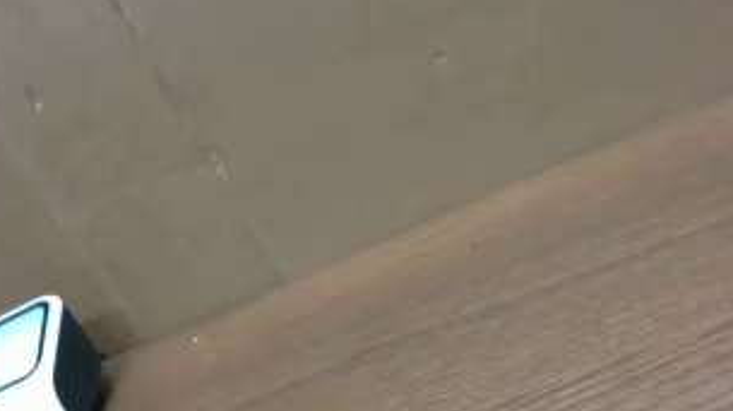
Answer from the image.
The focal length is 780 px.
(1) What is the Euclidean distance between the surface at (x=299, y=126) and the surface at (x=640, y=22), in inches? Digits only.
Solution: 10.3
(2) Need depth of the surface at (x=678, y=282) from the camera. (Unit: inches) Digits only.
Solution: 16.6
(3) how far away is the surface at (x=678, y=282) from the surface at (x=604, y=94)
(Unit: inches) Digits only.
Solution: 8.5
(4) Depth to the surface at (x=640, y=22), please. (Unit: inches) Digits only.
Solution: 22.8
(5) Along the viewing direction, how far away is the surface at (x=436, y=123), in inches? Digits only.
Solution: 24.0
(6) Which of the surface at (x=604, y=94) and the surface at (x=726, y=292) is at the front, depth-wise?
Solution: surface at (x=726, y=292)
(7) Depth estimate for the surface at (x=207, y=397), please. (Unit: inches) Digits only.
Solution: 21.5
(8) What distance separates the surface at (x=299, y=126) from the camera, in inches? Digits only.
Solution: 24.2
